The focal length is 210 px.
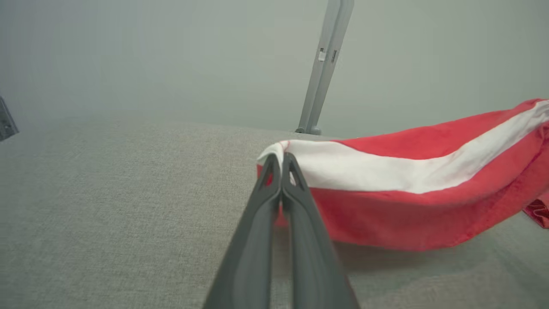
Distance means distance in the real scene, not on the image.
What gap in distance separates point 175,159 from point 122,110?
0.487 metres

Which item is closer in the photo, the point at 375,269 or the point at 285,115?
the point at 375,269

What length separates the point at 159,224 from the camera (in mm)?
185

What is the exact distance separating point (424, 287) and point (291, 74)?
0.552 metres

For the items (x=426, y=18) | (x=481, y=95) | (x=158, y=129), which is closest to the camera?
(x=158, y=129)

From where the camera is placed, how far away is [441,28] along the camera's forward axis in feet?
1.818

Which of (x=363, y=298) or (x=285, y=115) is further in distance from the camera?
(x=285, y=115)

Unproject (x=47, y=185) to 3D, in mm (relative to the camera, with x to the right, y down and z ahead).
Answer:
(-225, 36, 198)

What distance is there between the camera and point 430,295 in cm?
17.3

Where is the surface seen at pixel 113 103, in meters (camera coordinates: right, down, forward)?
(-0.466, -0.134, 0.598)

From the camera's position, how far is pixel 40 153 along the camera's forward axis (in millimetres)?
231

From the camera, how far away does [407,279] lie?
18.1 centimetres

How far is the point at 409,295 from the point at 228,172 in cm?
21.2

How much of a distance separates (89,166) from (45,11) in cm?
54.4

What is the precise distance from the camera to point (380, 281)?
0.577ft

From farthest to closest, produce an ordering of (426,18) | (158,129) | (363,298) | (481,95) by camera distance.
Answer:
(481,95) > (426,18) > (158,129) > (363,298)

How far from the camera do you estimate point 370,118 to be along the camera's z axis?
27.35 inches

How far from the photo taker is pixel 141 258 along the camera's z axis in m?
0.160

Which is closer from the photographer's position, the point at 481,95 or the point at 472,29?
the point at 472,29

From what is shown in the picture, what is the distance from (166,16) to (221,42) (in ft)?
0.463

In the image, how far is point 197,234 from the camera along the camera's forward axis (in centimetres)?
18.4

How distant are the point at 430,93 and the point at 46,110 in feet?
3.831

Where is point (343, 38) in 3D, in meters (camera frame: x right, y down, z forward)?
(0.187, -0.297, 0.558)
